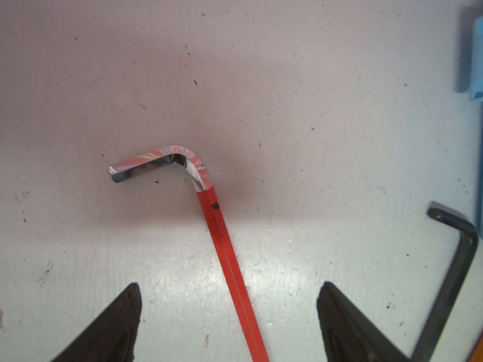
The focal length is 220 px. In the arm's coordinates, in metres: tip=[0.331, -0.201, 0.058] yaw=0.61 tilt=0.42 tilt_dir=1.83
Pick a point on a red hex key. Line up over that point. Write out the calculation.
Red hex key: at (229, 268)
Going straight down, the gripper lands at: (215, 256)
Error right in the image ≈ 0.009 m
Error up in the image ≈ -0.008 m
Image right, in the arm's axes = (cos(yaw), sin(yaw)) = (cos(0.61), sin(0.61)) = (0.820, 0.573)
Image up, in the arm's axes = (-sin(yaw), cos(yaw)) = (-0.573, 0.820)
Move = error right × image right + error up × image up = 0.009 × (0.820, 0.573) + (-0.008) × (-0.573, 0.820) = (0.012, -0.001) m
Goal = tip + move = (0.331, -0.201) + (0.012, -0.001) = (0.343, -0.202) m
Length of the move = √(0.012² + (-0.001)²) = 0.012 m
Lined up already (within 0.02 m)? 0.012 < 0.02, so yes
